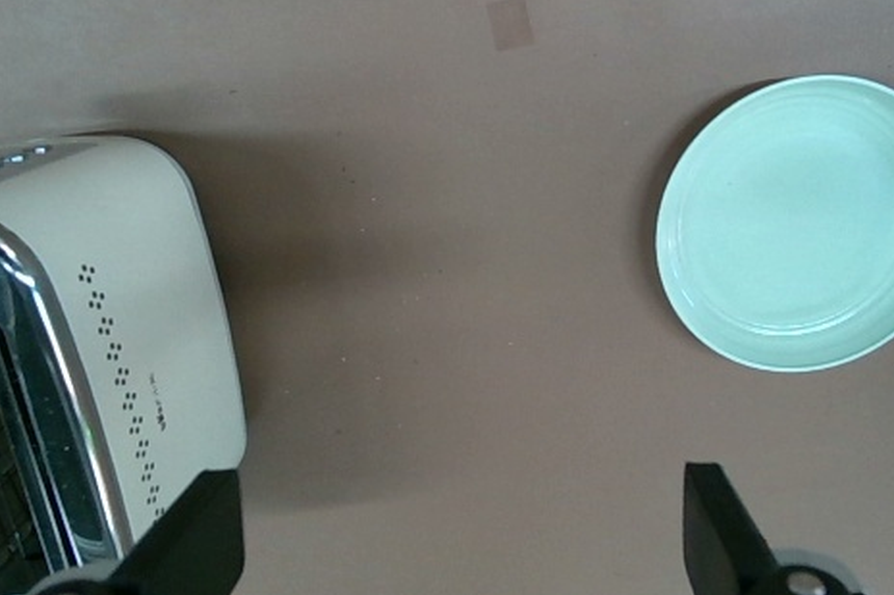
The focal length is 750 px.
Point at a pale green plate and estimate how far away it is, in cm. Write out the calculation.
Pixel: (810, 212)
Edge pixels: (810, 77), (810, 368)
Size in the image = 368 − 77 = 291 px
Actual size ≈ 19.5 cm
Distance from the camera = focal length × actual size ÷ size in the image = 750 × 19.5 ÷ 291 = 50.3 cm
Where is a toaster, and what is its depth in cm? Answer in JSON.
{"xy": [66, 389], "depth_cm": 31.5}
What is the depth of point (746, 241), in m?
0.492
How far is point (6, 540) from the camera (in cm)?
35.8
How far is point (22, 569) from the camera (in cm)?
35.5
